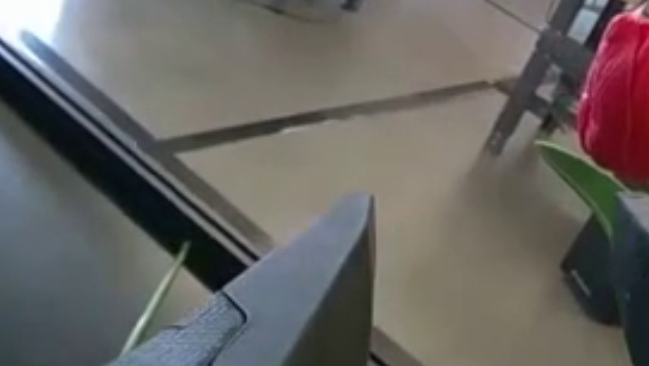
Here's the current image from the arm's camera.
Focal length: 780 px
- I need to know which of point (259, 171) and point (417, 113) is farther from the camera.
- Point (417, 113).
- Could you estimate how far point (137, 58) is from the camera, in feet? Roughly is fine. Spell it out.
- Eight feet.
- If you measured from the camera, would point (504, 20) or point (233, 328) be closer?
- Point (233, 328).
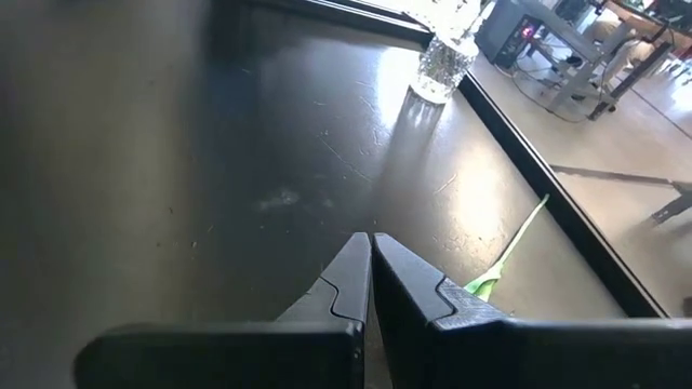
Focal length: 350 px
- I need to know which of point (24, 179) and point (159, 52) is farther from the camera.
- Point (159, 52).
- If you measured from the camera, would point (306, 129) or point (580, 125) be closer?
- Point (306, 129).
